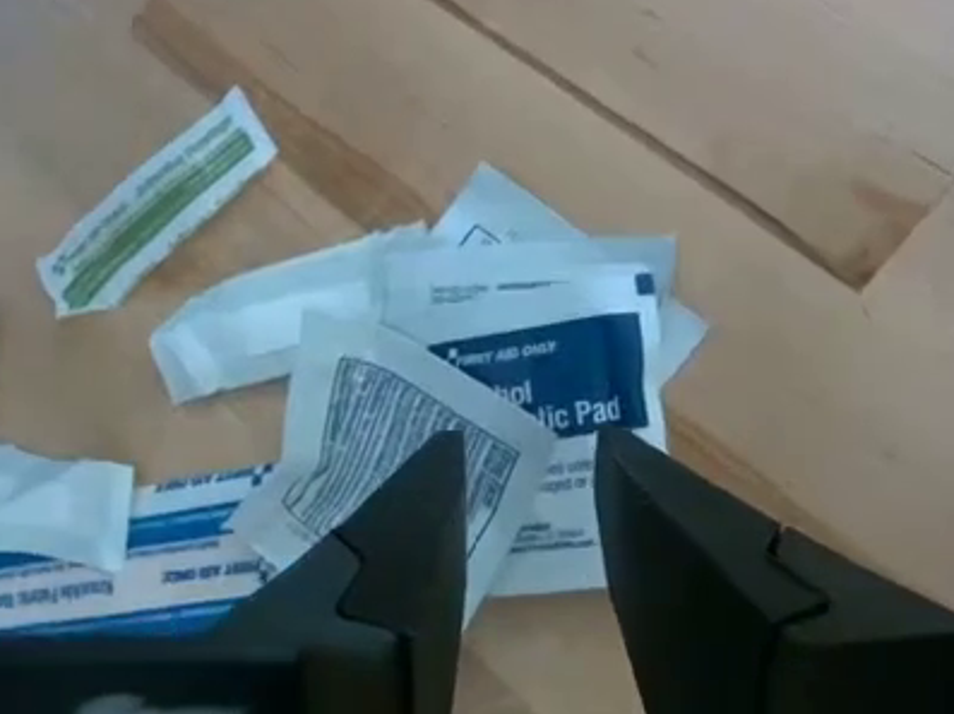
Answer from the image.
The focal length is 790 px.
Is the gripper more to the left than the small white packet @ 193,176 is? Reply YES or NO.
NO
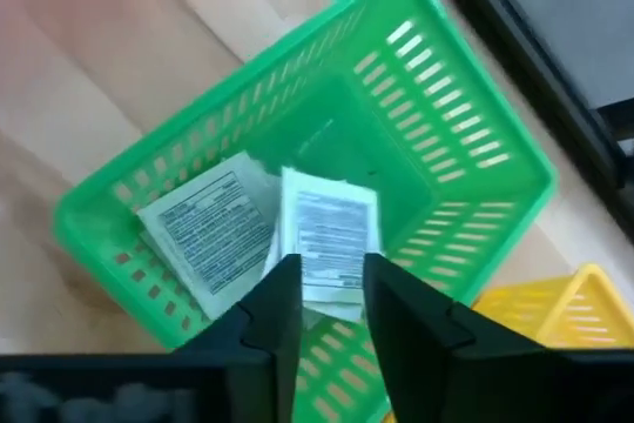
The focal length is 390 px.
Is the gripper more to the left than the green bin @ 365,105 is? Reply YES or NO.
YES
